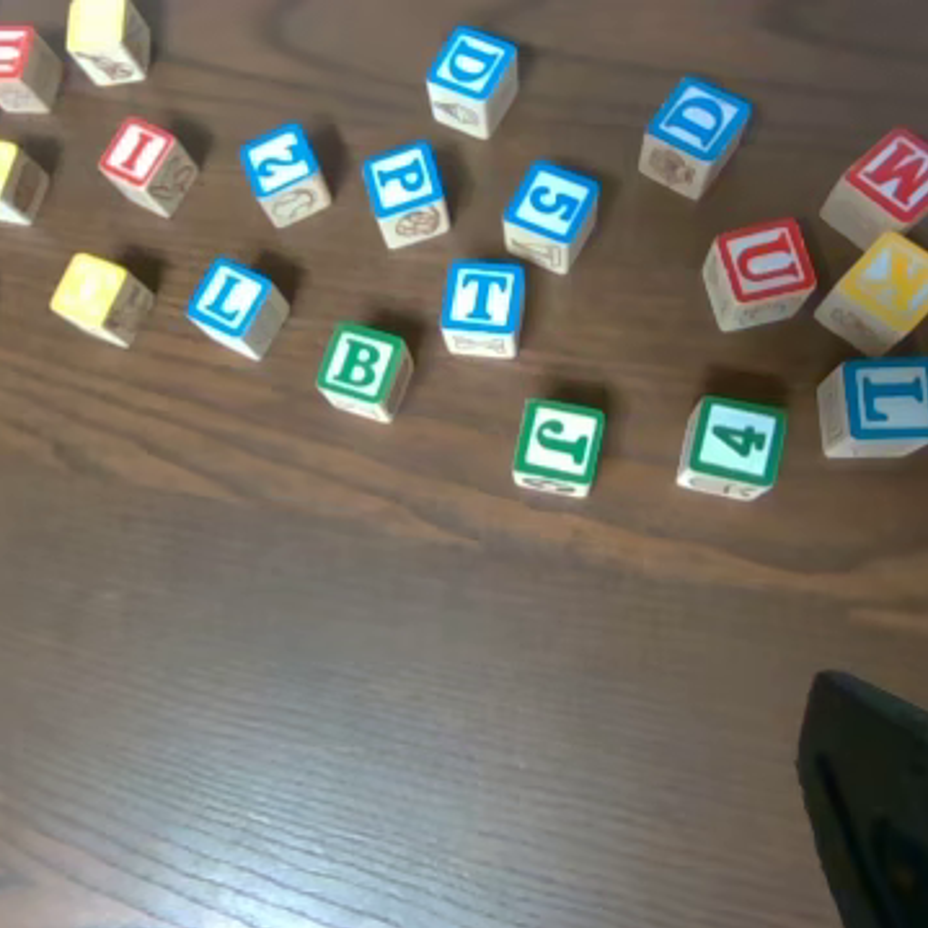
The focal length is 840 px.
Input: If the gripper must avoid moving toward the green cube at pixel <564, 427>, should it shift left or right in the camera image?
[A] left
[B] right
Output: [A] left
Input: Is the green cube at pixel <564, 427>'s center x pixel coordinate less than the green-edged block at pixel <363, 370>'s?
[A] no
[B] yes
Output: [A] no
